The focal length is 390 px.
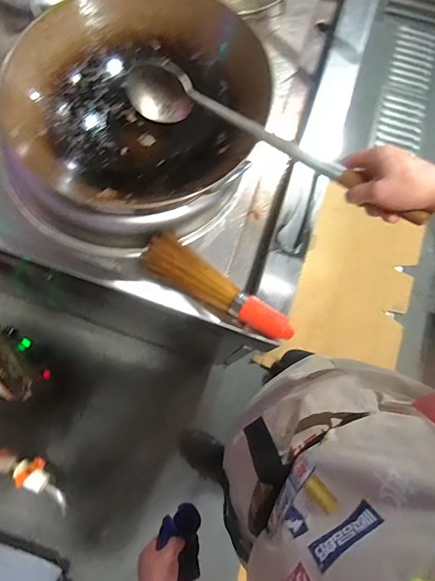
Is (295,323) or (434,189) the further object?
(295,323)

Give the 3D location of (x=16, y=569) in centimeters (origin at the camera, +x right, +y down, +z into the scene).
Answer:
(-53.4, 73.7, 99.6)

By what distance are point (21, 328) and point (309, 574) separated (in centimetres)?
143.4

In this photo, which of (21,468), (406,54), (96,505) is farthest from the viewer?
(406,54)

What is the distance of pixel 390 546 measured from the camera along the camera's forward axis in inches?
9.81

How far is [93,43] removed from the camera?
791 mm

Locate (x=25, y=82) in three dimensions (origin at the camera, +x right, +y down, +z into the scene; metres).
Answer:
(-0.360, -0.388, 0.700)

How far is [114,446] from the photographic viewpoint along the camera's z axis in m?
1.413

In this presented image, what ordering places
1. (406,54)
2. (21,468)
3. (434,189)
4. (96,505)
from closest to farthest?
1. (434,189)
2. (21,468)
3. (96,505)
4. (406,54)

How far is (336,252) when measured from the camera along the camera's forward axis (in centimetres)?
170.1

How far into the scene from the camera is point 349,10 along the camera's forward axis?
94.3 centimetres

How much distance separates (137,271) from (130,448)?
925mm

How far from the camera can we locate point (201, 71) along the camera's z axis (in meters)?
0.829

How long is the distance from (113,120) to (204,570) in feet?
4.418

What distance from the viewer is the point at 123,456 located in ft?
4.622

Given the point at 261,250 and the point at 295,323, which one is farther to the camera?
the point at 295,323

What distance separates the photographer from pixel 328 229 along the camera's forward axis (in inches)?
65.87

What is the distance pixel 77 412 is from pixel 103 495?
0.989 feet

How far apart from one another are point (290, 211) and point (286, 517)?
556 mm

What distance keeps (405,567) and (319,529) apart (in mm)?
85

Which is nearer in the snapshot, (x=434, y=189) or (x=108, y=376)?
(x=434, y=189)

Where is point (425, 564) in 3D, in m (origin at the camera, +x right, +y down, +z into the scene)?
(0.116, 0.154, 0.226)

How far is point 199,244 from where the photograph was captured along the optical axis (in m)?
0.818
